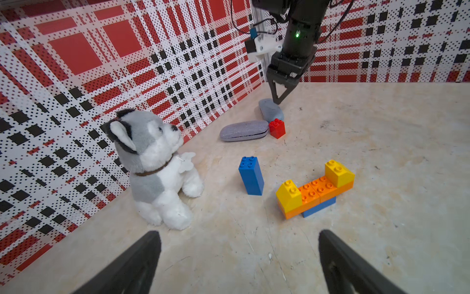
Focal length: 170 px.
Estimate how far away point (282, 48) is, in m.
0.338
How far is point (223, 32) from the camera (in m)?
0.670
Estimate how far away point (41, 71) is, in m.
0.365
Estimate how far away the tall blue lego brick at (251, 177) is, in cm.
34.8
